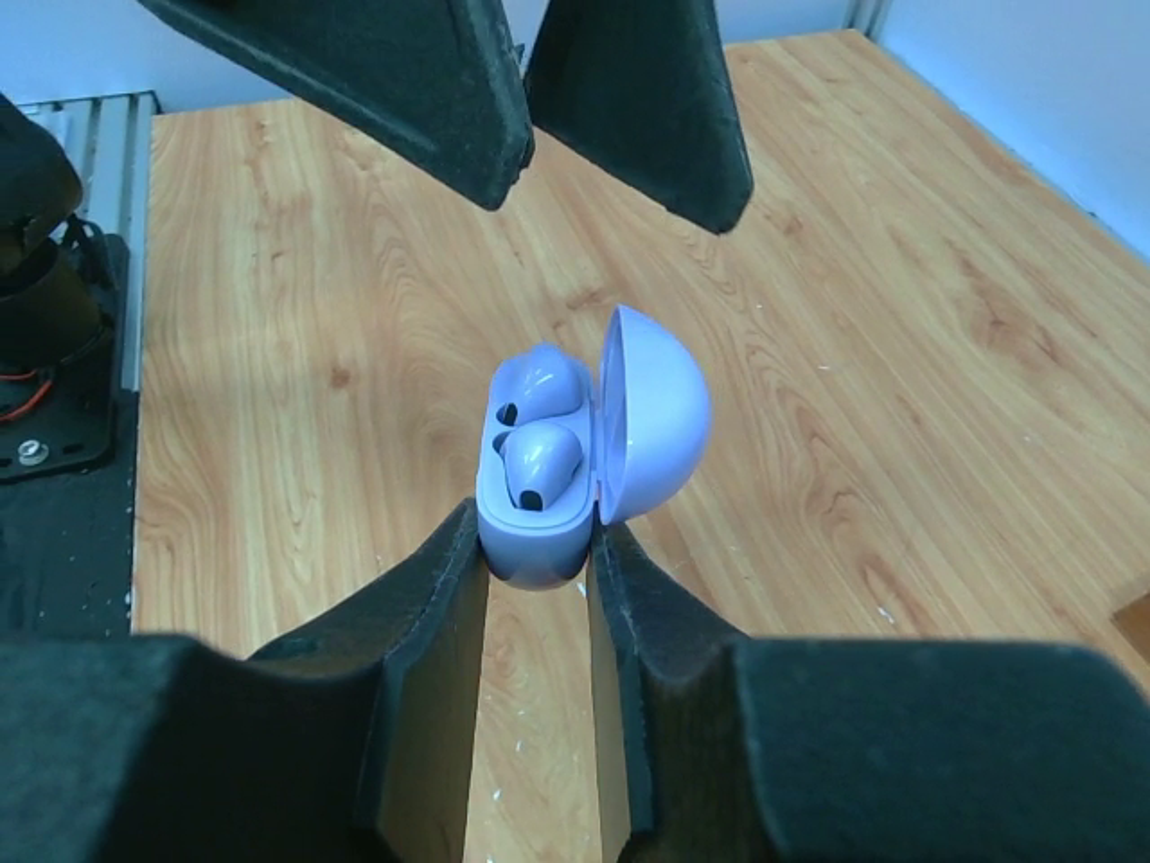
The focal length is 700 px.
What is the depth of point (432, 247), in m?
0.50
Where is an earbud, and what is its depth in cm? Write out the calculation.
Pixel: (541, 453)
Opposite edges: (508, 476), (581, 451)
Apparent size = √((581 - 508)² + (476 - 451)²) = 77 px
Physical size ≈ 1.3 cm
Distance from the camera = focal length × physical size / apparent size = 700 × 1.3 / 77 = 11.8 cm
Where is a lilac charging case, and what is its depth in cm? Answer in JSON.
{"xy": [640, 423], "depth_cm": 10.9}
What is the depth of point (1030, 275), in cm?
51.1
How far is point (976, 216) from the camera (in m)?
0.55
